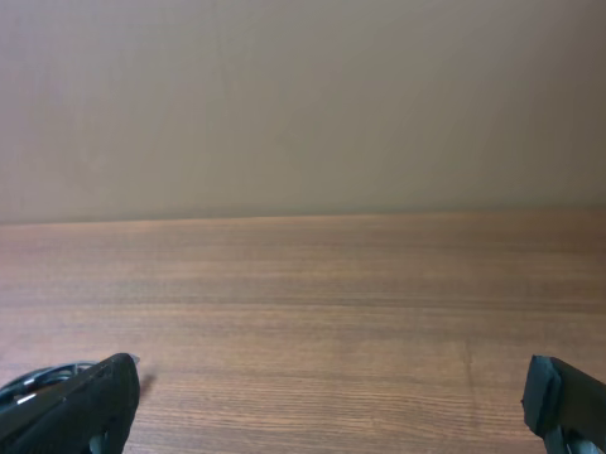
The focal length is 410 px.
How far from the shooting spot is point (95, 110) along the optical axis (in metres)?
0.644

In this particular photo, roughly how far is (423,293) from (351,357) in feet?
0.388

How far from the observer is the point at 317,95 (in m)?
0.575

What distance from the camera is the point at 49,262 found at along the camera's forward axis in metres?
0.597

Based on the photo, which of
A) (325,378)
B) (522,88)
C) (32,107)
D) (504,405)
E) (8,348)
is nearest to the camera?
(504,405)

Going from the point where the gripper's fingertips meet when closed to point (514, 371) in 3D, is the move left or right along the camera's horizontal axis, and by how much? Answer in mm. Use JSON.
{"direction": "right", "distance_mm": 162}

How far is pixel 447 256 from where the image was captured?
48.3 cm

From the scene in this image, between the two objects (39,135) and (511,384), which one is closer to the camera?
(511,384)

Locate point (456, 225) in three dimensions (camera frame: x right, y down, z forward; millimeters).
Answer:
(215, -3, 557)

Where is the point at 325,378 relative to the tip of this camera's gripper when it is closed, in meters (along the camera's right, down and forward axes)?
(0.011, 0.091, 0.243)

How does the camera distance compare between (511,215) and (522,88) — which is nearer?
(522,88)

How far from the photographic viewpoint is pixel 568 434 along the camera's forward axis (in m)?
0.078

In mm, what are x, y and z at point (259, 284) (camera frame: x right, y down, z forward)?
(-49, 67, 482)

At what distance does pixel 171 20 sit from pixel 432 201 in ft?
1.470

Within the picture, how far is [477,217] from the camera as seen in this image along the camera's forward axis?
56.9cm

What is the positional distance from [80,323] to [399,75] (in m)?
0.487

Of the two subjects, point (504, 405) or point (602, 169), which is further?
point (602, 169)

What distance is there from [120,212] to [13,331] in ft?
0.959

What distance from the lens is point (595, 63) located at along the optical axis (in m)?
0.494

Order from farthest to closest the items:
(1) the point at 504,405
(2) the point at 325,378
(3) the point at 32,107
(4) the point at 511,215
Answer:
(3) the point at 32,107 > (4) the point at 511,215 > (2) the point at 325,378 > (1) the point at 504,405

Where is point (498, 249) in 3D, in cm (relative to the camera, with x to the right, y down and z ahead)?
(24.2, 2.7, 48.7)

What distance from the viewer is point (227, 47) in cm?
56.9

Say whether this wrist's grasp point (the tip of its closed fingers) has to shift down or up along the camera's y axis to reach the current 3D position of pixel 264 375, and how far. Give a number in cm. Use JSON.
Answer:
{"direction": "down", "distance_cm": 9.1}

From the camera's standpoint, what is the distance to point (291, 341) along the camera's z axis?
386mm

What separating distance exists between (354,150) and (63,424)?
22.03 inches

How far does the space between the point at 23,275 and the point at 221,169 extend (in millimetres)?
298

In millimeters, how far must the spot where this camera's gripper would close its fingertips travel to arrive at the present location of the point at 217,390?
278
